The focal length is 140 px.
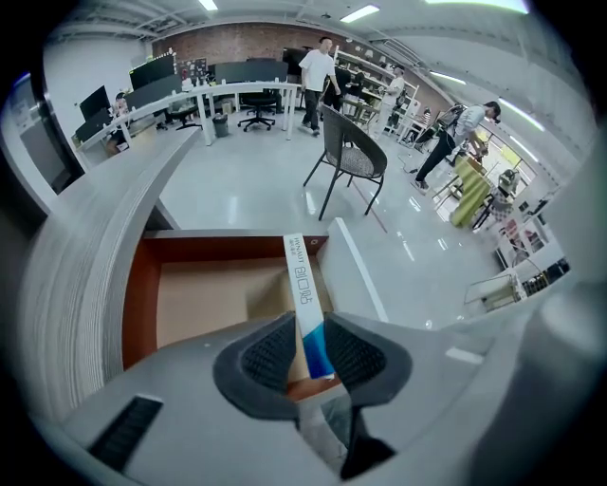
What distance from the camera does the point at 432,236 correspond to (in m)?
1.227

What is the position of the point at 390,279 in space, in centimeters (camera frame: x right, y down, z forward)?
(57.9, 25.5, 89.6)

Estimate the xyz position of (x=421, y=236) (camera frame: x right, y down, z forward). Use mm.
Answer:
(1130, -57, 1192)

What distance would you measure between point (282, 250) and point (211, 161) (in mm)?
1772

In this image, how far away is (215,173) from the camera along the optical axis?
48.02 inches

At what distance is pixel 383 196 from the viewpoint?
4.645 feet

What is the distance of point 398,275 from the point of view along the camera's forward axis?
3.016 ft

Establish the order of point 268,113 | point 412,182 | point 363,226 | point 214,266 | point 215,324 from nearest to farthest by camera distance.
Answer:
point 215,324 < point 214,266 < point 363,226 < point 412,182 < point 268,113

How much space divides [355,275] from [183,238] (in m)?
0.209

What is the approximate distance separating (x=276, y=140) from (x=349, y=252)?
7.425 feet

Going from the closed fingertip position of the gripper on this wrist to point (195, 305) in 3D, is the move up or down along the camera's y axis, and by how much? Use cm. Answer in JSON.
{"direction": "down", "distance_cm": 3.0}

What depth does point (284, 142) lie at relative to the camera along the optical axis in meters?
1.768

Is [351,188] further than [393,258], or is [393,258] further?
[351,188]

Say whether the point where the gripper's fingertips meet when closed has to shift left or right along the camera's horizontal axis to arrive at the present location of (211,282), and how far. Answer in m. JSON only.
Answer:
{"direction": "left", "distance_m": 0.141}

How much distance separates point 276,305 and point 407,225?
1.493m

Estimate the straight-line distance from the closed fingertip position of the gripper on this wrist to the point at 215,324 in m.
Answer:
0.141

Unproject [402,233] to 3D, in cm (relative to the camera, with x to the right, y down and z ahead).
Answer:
(86.7, -7.8, 115.6)

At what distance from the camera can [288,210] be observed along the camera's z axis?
42.44 inches

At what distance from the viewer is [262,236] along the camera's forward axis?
177 mm

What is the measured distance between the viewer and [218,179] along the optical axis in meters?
1.168

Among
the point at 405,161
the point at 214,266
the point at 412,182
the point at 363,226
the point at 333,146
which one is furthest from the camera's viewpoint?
the point at 405,161

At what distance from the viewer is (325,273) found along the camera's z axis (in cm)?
23.1

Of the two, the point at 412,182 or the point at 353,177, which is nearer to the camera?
the point at 353,177

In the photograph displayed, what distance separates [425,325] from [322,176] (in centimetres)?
157.2

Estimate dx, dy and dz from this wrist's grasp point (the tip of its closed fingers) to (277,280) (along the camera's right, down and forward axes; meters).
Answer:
(-0.051, 0.003, 0.097)

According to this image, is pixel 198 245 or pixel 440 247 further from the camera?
pixel 440 247

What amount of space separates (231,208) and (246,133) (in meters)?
1.748
